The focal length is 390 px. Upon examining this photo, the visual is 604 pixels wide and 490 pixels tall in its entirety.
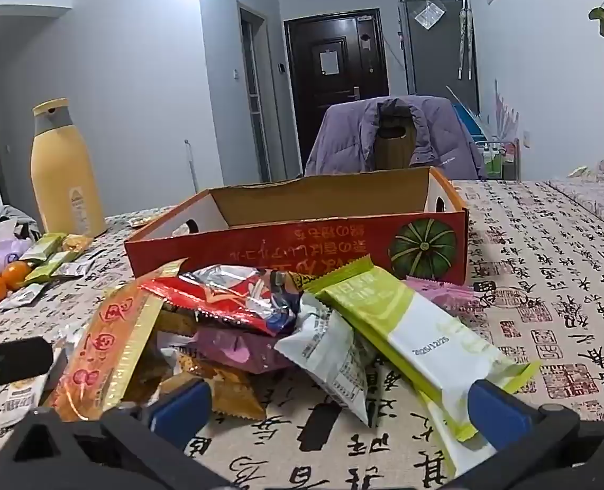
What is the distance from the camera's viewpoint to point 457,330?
19.5 centimetres

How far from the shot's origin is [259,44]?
3.92 metres

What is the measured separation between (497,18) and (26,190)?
4.36 metres

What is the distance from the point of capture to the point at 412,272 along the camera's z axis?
1.078 ft

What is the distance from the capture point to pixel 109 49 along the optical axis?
2.74 m

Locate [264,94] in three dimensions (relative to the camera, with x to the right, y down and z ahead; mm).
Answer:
(-427, -1620, 4013)

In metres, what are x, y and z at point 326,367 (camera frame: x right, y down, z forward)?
(0.012, 0.063, 0.195)

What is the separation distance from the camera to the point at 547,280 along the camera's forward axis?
0.31 metres

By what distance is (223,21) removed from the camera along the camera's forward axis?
2927 millimetres

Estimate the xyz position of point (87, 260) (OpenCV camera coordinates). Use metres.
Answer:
(-0.369, 0.017, 0.604)

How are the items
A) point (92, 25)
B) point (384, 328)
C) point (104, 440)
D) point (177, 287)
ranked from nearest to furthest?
point (104, 440)
point (384, 328)
point (177, 287)
point (92, 25)

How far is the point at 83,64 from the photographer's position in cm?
281.9

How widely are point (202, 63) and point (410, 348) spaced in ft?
9.77

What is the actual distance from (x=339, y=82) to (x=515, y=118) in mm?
3103

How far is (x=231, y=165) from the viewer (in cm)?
315.1

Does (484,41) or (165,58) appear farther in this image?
(165,58)

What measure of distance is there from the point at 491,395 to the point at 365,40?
16.259ft

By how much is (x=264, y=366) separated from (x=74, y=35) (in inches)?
150.62

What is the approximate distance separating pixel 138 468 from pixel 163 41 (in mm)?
3249

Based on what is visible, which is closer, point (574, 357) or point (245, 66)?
point (574, 357)

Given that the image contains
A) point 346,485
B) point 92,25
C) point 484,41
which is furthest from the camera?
point 92,25

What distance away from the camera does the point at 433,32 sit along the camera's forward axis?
2.64 meters

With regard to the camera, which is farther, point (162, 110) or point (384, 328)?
point (162, 110)
